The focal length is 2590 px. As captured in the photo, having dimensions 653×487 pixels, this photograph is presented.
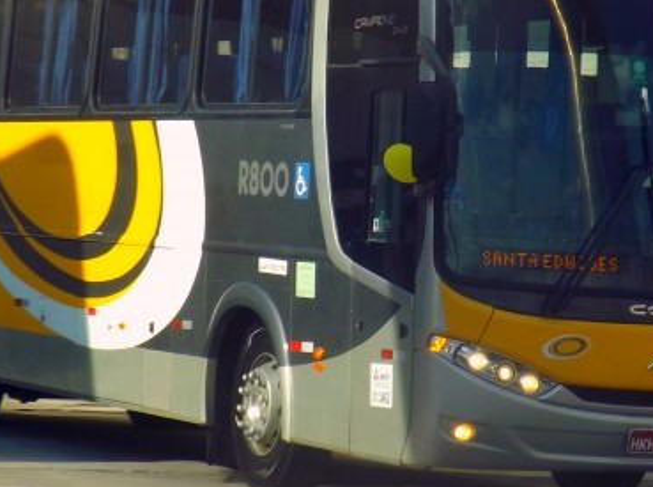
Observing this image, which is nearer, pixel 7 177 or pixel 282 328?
pixel 282 328

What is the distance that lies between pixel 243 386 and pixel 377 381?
1.69 m

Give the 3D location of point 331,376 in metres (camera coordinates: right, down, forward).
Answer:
(0.03, 0.70, 13.67)

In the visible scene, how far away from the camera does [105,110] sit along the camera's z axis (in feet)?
53.9

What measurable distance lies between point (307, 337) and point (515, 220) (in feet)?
5.66

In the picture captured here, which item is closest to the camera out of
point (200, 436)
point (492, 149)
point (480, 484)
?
point (492, 149)

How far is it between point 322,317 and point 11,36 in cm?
516

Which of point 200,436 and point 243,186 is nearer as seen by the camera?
point 243,186

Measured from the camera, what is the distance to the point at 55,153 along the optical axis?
17122 mm

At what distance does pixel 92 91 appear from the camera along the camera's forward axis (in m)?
16.6

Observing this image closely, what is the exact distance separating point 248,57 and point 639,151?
287 cm

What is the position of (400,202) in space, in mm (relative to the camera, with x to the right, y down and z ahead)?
(375, -206, 13060)

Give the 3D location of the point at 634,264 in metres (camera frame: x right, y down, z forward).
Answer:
(1.52, 0.10, 12.77)

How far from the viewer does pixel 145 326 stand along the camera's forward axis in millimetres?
15834

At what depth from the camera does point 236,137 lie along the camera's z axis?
48.5ft

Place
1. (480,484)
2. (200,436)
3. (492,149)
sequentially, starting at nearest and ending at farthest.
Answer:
(492,149) < (480,484) < (200,436)

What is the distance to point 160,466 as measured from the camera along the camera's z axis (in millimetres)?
16184

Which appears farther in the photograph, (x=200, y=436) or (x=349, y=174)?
(x=200, y=436)

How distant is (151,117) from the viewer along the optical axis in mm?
15842

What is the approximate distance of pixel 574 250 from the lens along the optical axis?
1268cm

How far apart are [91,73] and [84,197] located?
0.80m

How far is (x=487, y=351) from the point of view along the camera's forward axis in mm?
12678

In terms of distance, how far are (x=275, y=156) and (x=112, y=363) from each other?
2548mm
